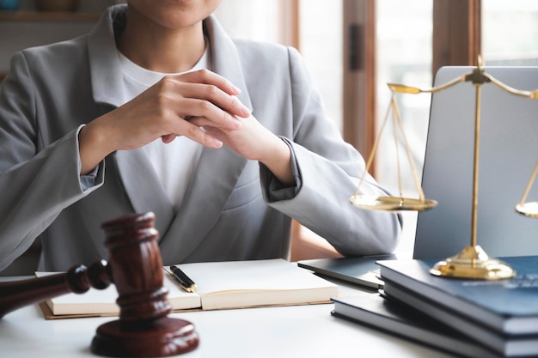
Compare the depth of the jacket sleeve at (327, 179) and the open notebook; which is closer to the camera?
the open notebook
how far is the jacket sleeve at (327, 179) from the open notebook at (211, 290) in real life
0.39 m
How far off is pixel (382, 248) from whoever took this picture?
1.85 m
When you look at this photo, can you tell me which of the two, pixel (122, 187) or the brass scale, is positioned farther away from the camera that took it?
pixel (122, 187)
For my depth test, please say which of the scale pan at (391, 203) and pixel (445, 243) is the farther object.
pixel (445, 243)
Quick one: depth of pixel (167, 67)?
2.05 m
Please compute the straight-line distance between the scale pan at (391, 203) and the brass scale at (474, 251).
0.11 m
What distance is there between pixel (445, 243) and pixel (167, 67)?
0.68 m
